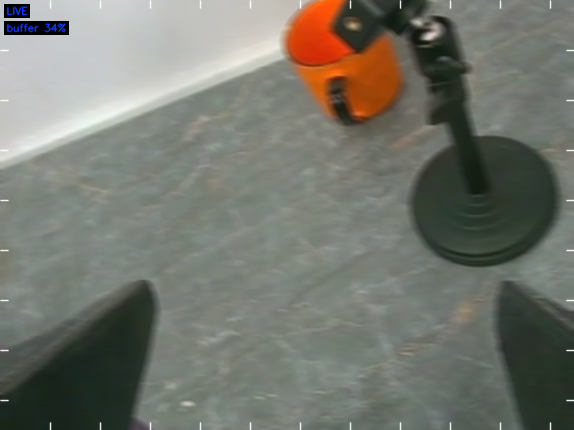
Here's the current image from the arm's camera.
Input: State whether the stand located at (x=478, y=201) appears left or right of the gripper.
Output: Right.
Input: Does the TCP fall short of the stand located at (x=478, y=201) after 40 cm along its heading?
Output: No.
